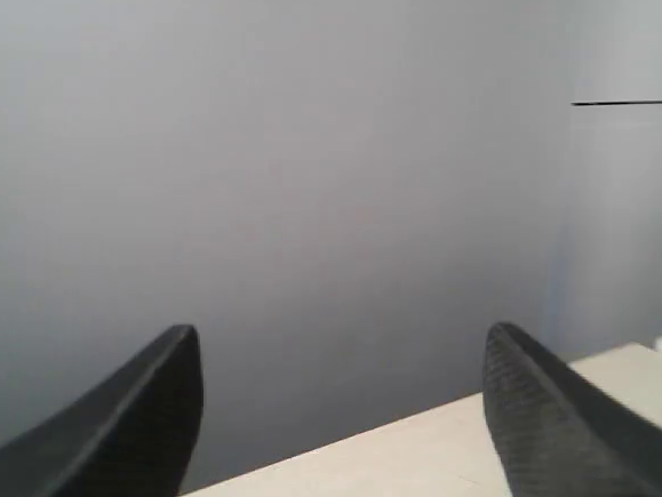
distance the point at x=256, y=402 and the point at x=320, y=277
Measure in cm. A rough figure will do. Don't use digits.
twenty-six centimetres
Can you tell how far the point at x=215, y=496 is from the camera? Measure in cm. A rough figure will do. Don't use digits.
sixty-eight centimetres
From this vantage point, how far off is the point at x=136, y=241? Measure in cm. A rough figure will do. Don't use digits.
ninety centimetres
